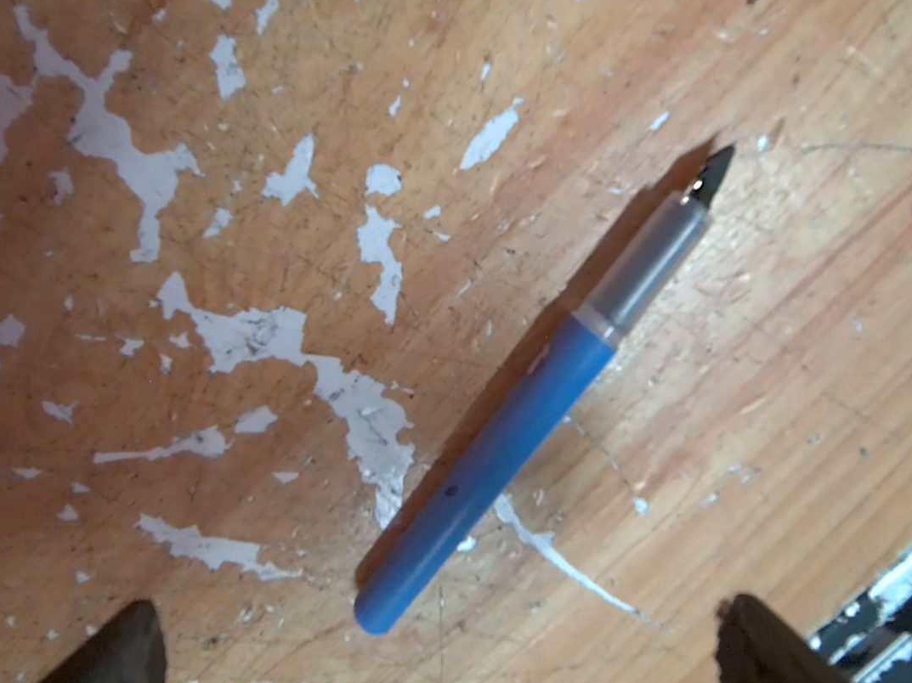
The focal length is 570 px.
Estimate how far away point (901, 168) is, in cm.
12.1
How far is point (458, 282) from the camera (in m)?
0.122
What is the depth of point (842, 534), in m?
0.137
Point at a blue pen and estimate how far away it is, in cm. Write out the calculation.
Position in the image: (582, 348)
Edge pixels: (365, 630), (733, 150)
Apparent span = sqrt((733 - 365)^2 + (630 - 150)^2) = 605 px
Physical span: about 12.2 cm
Depth = focal length * physical span / apparent span = 570 * 12.2 / 605 = 11.5 cm
